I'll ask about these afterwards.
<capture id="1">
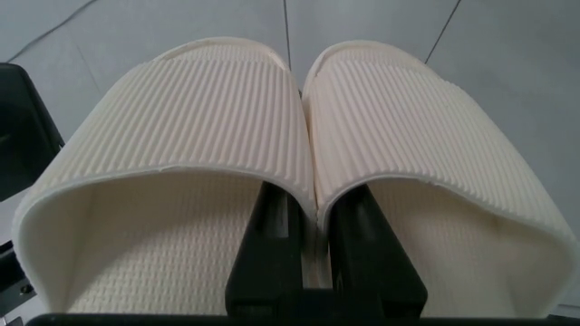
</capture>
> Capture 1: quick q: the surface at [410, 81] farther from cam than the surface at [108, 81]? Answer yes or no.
No
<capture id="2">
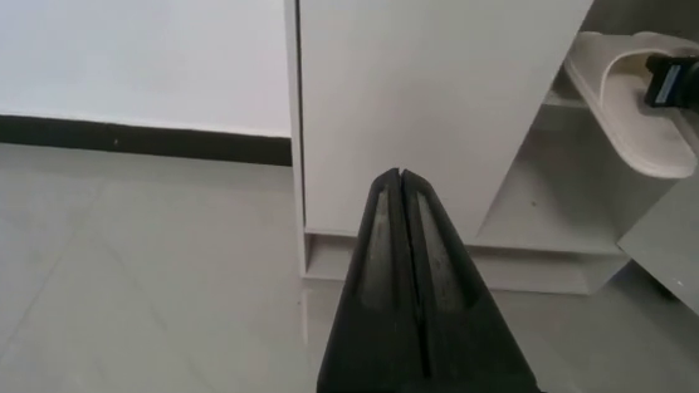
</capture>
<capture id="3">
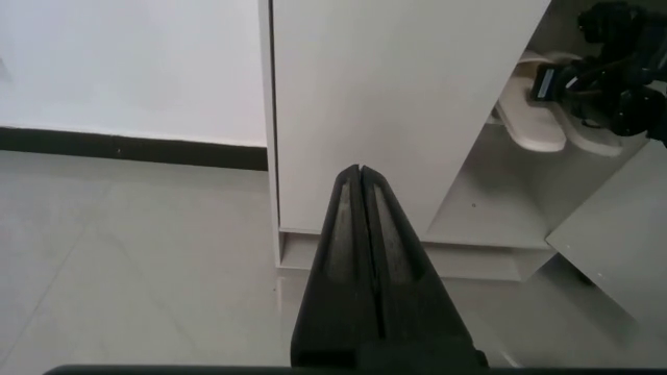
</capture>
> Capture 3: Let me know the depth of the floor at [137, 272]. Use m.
0.686 meters or so.
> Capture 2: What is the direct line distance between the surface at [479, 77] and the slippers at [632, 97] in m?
The distance is about 0.183 meters.
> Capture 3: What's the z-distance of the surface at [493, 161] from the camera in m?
Somewhere near 0.744 meters.
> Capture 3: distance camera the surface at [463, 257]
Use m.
Roughly 0.763 meters.
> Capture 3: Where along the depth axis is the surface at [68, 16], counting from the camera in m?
Somewhere near 0.619 meters.
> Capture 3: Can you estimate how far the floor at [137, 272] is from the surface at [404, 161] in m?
~0.579 meters
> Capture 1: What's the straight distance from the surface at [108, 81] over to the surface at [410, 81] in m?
Straight line: 1.237 meters.
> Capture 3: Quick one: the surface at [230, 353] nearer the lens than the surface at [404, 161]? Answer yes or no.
No
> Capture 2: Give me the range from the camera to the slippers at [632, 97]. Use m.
I'd say 0.443 meters.
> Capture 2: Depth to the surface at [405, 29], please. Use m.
The camera is 0.391 meters from the surface at [405, 29].
